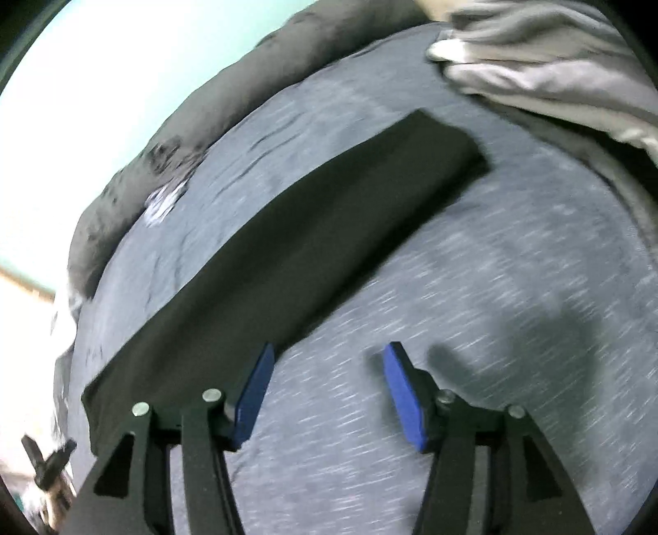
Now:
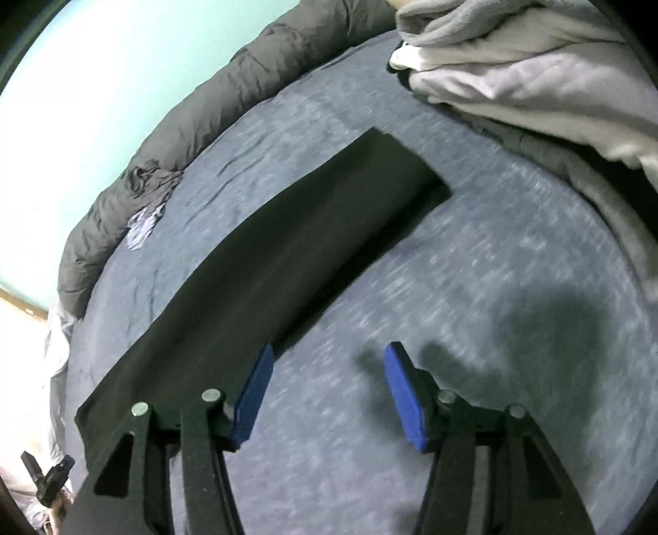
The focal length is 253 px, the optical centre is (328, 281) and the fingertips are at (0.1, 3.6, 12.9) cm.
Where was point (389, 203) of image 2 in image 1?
[434, 176]
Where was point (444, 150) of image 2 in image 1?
[483, 132]
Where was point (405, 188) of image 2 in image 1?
[450, 162]
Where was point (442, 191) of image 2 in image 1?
[484, 166]
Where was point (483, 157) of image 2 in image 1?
[516, 141]
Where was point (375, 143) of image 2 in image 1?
[422, 122]
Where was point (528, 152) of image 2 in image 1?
[553, 139]
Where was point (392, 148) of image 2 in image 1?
[440, 126]
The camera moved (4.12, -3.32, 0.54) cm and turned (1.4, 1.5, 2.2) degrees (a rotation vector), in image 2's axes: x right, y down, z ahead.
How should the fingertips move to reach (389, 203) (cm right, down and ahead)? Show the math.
Same point in image 1: (434, 176)
Lens distortion: too large to triangulate
Depth by eye ~ 17.7 cm
Right of the camera ~ 4.4 cm
Down from the camera ~ -5.7 cm
Offset = (right, down, depth) - fingertips = (4.4, -5.7, 17.7) - (0.1, 3.6, 12.9) = (4.3, -9.3, 4.8) cm
Between the fingers? no
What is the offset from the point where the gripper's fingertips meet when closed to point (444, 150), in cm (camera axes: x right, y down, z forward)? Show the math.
Same point in image 1: (483, 132)
Lens distortion: too large to triangulate
Depth by eye ~ 20.2 cm
Right of the camera ~ 11.2 cm
Down from the camera ~ -12.7 cm
Offset = (right, down, depth) - fingertips = (11.2, -12.7, 20.2) - (0.1, 3.6, 12.9) = (11.1, -16.3, 7.3) cm
Between the fingers? no
